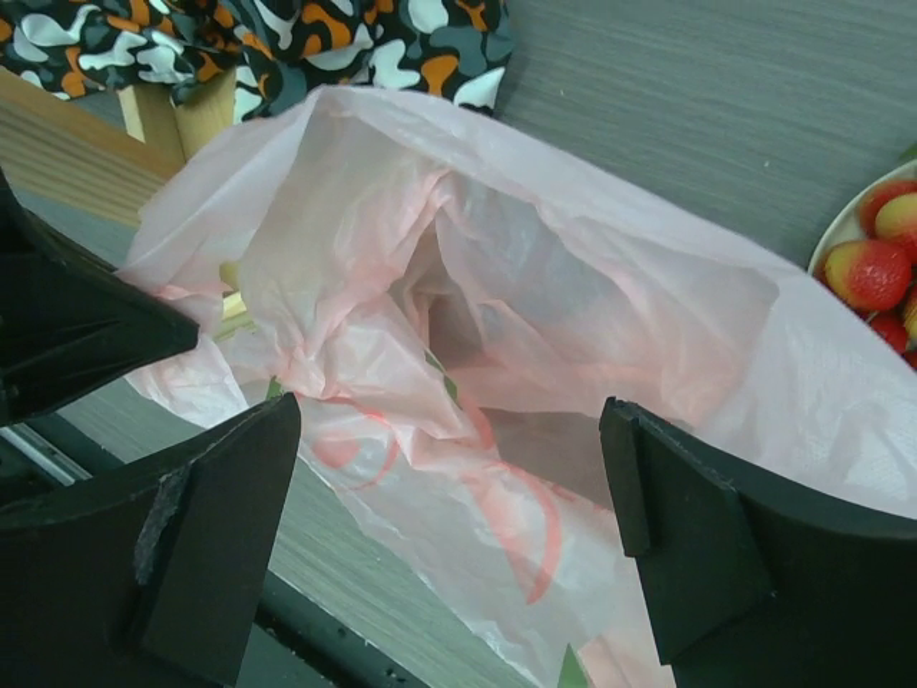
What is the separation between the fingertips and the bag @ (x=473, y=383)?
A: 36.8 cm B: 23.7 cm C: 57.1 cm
B
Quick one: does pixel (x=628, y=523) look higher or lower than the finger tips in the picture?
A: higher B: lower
B
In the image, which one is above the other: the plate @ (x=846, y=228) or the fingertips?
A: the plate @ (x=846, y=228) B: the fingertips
A
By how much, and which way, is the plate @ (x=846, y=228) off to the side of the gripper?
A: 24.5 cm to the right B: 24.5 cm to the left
A
